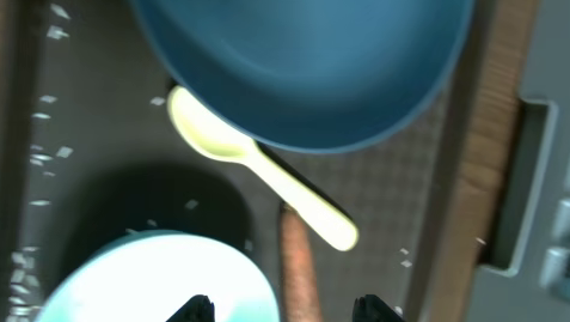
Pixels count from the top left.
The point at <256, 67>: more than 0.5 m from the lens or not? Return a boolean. False
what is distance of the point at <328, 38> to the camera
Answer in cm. Approx. 25.2 cm.
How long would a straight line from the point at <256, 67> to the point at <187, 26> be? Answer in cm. Approx. 4.5 cm.
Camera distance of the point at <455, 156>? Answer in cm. Approx. 31.9 cm.
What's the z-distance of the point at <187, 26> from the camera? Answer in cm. Approx. 21.0 cm.
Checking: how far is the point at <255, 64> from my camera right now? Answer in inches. Approx. 9.2 in.
